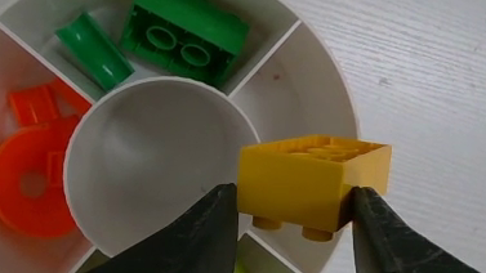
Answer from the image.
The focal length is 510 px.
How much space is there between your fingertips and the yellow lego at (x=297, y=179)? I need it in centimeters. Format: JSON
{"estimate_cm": 1.5}
